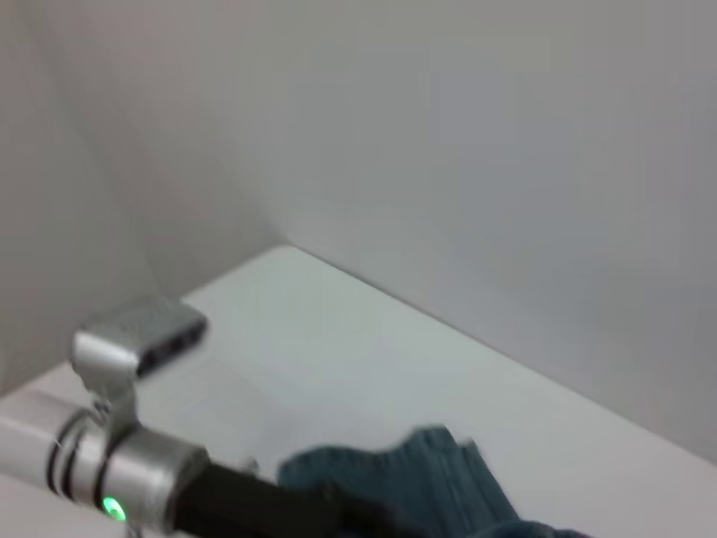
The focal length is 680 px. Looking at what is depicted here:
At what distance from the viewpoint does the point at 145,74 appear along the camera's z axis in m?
1.065

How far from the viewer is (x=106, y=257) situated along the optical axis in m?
1.607

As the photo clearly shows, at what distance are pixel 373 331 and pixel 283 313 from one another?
136mm

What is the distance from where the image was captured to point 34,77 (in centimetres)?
137.1

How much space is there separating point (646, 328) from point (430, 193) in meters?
0.236

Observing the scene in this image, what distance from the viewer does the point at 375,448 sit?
62.3 centimetres

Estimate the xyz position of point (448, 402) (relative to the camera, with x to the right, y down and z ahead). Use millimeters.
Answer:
(79, 127, 650)

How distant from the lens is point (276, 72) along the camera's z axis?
30.05 inches

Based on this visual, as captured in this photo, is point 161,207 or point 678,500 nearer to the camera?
point 678,500

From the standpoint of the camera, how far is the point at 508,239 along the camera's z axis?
1.953 ft

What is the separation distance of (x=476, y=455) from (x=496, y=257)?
0.177 metres

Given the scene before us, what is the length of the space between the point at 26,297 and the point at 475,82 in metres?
1.310

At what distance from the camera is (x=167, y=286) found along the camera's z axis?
1685mm

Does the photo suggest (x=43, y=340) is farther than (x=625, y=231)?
Yes

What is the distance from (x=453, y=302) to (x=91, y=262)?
1.136 meters

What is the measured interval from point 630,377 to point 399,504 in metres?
0.215

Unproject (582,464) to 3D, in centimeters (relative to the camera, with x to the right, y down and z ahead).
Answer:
(17.5, 15.7, 55.5)

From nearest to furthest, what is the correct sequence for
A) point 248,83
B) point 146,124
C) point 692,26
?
point 692,26
point 248,83
point 146,124

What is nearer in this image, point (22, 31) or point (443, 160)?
point (443, 160)

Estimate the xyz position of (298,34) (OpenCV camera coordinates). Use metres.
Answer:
(-0.068, -0.239, 0.690)

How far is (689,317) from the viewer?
0.478 meters

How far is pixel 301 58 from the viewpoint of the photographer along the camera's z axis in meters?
0.708

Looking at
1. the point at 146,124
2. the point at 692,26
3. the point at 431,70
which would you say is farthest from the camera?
the point at 146,124
